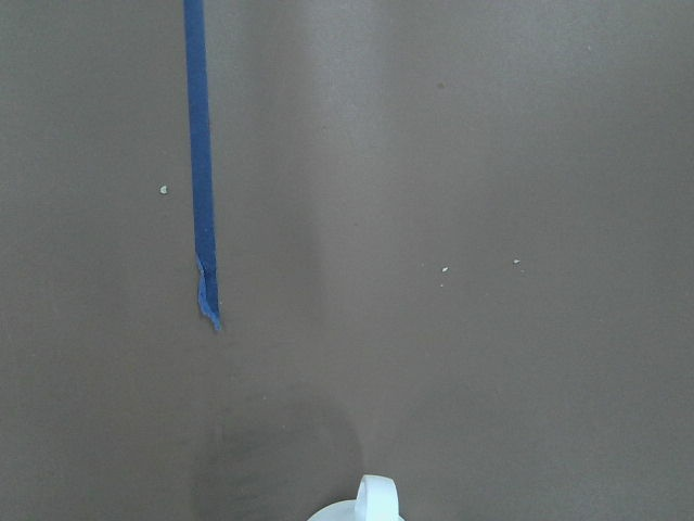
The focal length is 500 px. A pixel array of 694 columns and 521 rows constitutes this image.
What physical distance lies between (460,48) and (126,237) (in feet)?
0.65

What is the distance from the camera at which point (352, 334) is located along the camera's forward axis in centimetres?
26.0

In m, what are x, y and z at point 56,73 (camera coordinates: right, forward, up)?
(-0.147, 0.254, 0.096)

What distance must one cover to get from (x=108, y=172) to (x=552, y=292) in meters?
0.24

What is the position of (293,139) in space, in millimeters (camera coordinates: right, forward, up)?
(-28, 259, 63)

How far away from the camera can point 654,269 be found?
264 mm

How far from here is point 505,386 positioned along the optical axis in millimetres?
262

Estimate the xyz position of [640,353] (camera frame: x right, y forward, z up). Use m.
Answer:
(0.154, 0.263, -0.048)

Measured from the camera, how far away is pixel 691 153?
0.867 feet

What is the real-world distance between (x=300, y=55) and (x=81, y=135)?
118 millimetres

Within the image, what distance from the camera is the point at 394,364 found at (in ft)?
0.85

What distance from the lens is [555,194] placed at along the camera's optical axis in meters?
0.26

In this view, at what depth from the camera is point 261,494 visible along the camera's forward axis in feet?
0.84

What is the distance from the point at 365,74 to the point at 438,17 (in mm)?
48

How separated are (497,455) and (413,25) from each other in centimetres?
22.7

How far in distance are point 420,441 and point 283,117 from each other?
18.1 centimetres

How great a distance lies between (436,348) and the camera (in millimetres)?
261

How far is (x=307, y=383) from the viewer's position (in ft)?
0.85
